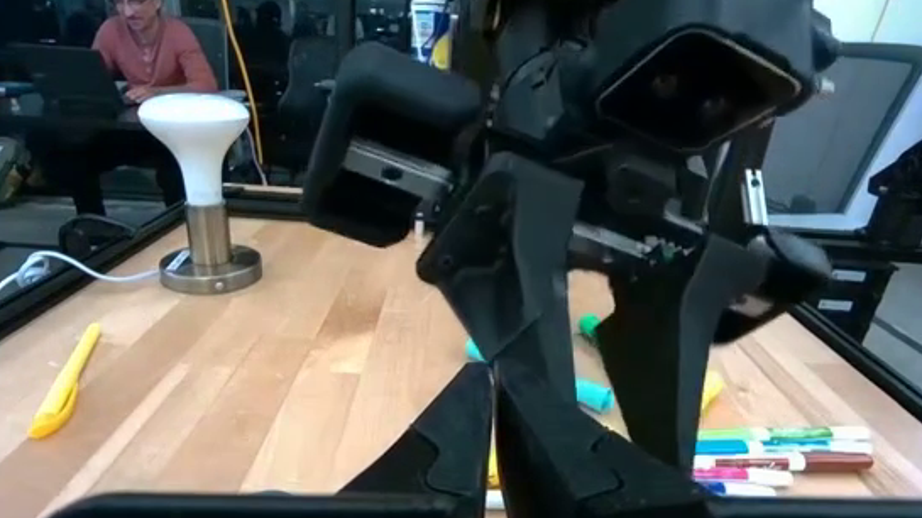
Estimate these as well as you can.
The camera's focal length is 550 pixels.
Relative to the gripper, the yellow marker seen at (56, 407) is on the left.
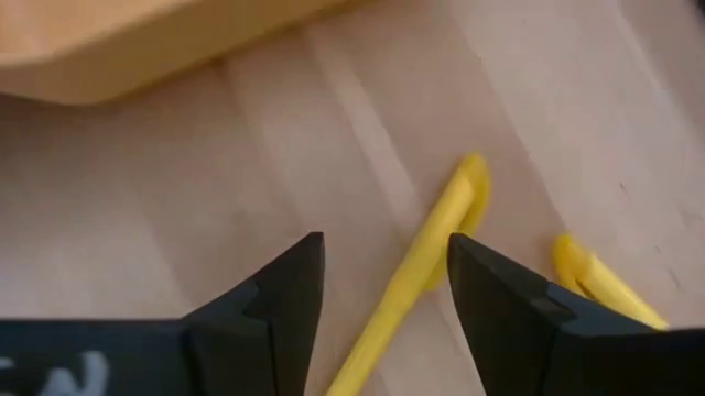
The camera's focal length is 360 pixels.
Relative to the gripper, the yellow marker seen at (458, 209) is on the right.
